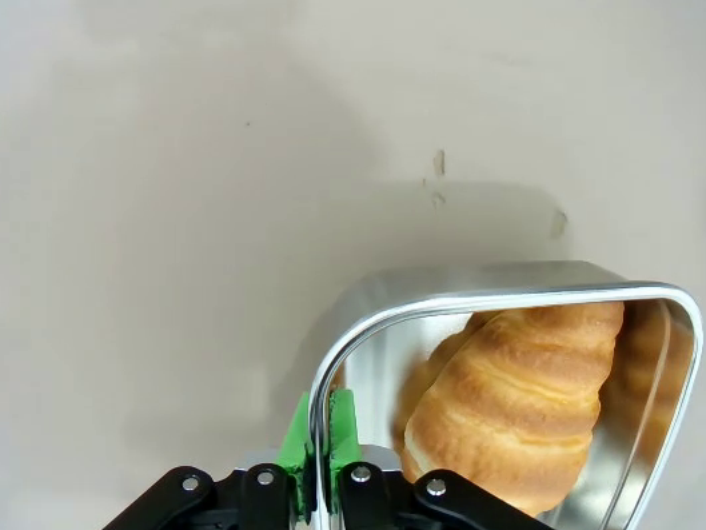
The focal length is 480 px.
How distant is the surface at x=48, y=144 from the surface at x=554, y=405? Use inches. Tell me briefly. Answer: About 8.4 inches apart.
What's the distance to the surface at x=31, y=143 from the camera position? Use inches. Tell me briefly. Answer: 6.2 inches, roughly.
Camera-to-surface at x=180, y=489 range? Use inches. Answer in a sentence. Answer: That's 3.8 inches.
Depth reading at the surface at x=554, y=405? Use inches. Tell me briefly. Answer: Approximately 6.3 inches.
Report the point-to-point distance between the surface at x=299, y=206 and the surface at x=180, y=489. Use inches. Answer in a sentence. Answer: The distance is about 4.4 inches.
What's the distance to the surface at x=48, y=144 from the camera position? Use inches. Tell me briefly. Answer: 6.2 inches.
I'd like the distance from the camera to the surface at x=387, y=470. Use inches. Answer in a sentence. Answer: The depth is 4.3 inches.
